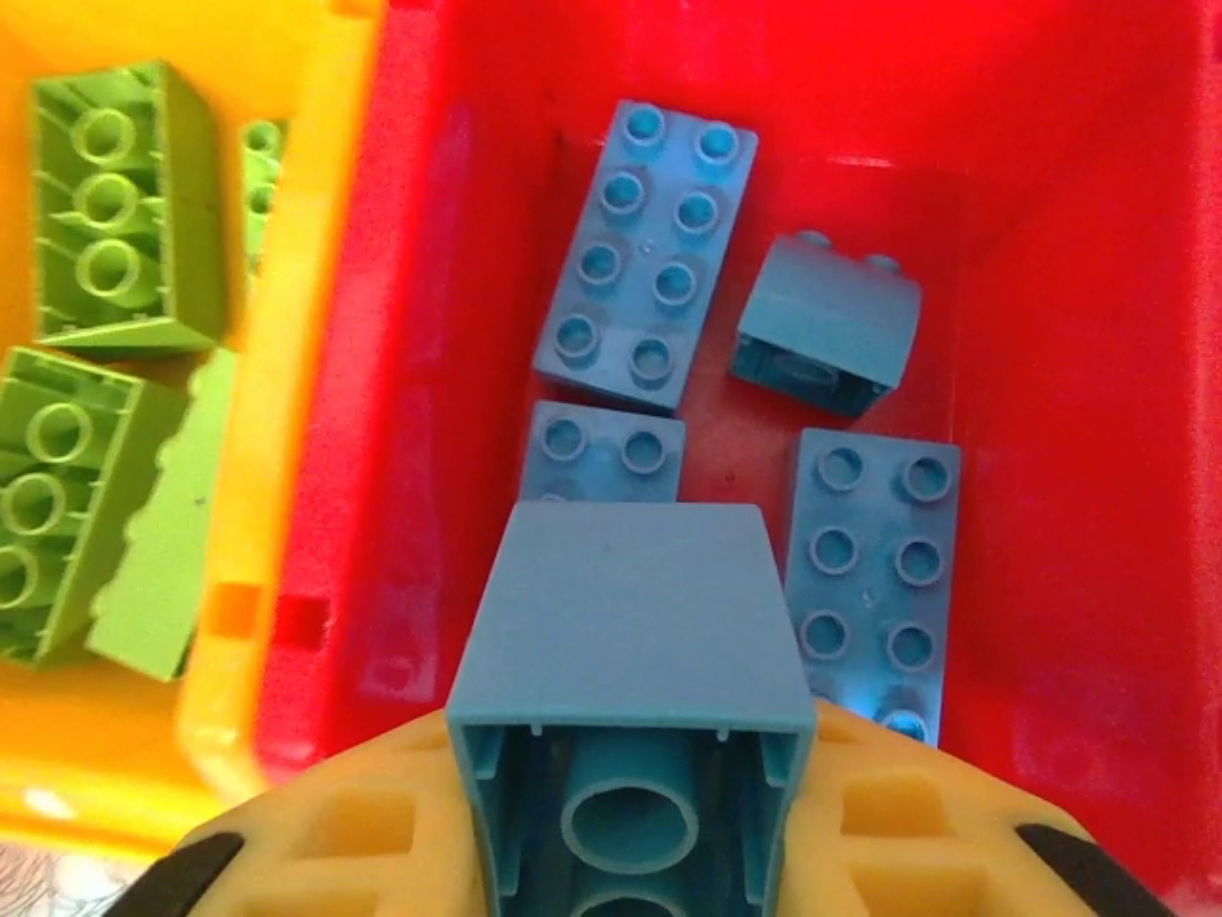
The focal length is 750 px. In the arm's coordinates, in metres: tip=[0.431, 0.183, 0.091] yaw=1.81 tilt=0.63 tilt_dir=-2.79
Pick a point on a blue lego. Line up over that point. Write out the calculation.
Blue lego: at (627, 660)
Where the gripper would land: (626, 742)
Error right in the picture ≈ 0.003 m
Error up in the picture ≈ 0.013 m
Picture right, in the arm's axes = (cos(yaw), sin(yaw)) = (cos(1.81), sin(1.81)) = (-0.237, 0.972)
Picture up, in the arm's axes = (-sin(yaw), cos(yaw)) = (-0.972, -0.237)
Move = error right · picture right + error up · picture up = 0.003 · (-0.237, 0.972) + 0.013 · (-0.972, -0.237) = (-0.013, 0.000) m
New position = tip + move = (0.431, 0.183) + (-0.013, 0.000) = (0.418, 0.183) m
Length of the move = √((-0.013)² + 0.000²) = 0.013 m
Lined up to begin with (within 0.02 m)? 0.013 < 0.02, so yes
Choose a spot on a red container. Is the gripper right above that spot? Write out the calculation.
Red container: at (1070, 363)
Where the gripper would land: (626, 742)
Error right in the picture ≈ 0.073 m
Error up in the picture ≈ 0.054 m
Picture right, in the arm's axes = (cos(yaw), sin(yaw)) = (cos(1.81), sin(1.81)) = (-0.237, 0.972)
Picture up, in the arm's axes = (-sin(yaw), cos(yaw)) = (-0.972, -0.237)
Move = error right · picture right + error up · picture up = 0.073 · (-0.237, 0.972) + 0.054 · (-0.972, -0.237) = (-0.070, 0.058) m
New position = tip + move = (0.431, 0.183) + (-0.070, 0.058) = (0.361, 0.241) m
Length of the move = √((-0.070)² + 0.058²) = 0.091 m
Lined up (within 0.02 m)? 0.091 ≥ 0.02, so no
